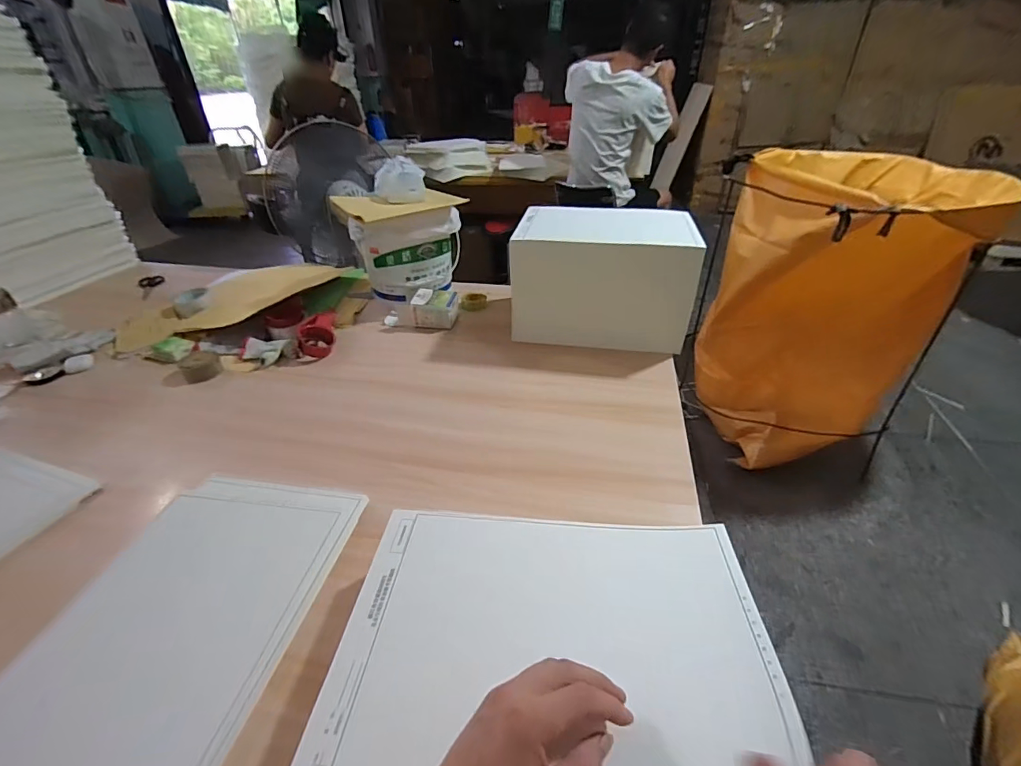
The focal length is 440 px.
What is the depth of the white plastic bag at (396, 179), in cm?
106.6
